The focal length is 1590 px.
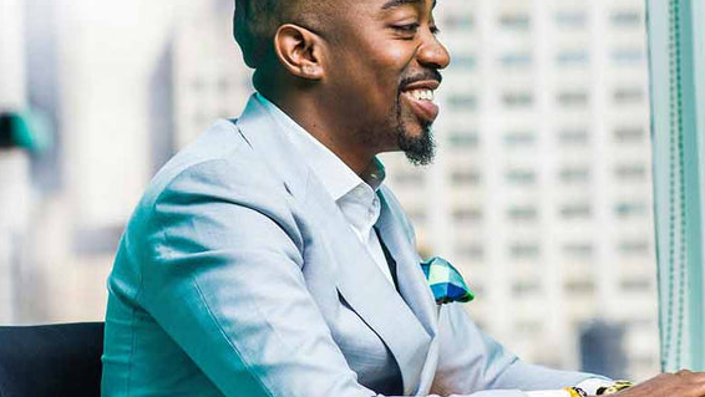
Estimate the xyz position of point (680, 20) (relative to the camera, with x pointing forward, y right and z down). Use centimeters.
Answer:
(317, 66, -36)

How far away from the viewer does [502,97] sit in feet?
10.1

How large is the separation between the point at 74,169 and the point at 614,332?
1088 millimetres

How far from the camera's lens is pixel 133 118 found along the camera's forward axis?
2.92 metres

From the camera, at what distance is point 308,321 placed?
169 cm

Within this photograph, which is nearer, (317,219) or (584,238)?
(317,219)

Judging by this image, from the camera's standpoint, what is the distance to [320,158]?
2.12m

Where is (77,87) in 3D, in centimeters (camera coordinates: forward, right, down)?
(290, -50, -20)

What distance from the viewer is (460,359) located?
2.34 m

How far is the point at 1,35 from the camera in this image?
2873mm

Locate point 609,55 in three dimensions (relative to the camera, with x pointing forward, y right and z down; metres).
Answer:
(3.15, 0.51, -0.28)

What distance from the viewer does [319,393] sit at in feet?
5.33

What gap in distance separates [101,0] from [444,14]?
65cm

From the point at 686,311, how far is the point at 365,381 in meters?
1.35

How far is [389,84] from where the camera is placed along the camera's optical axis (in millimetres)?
2159

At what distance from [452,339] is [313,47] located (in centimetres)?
50

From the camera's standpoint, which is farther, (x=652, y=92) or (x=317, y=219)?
(x=652, y=92)

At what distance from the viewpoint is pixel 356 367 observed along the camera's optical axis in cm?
193

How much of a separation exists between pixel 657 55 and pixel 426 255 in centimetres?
63

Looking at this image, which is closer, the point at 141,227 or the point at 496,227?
the point at 141,227

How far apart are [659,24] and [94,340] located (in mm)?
1514
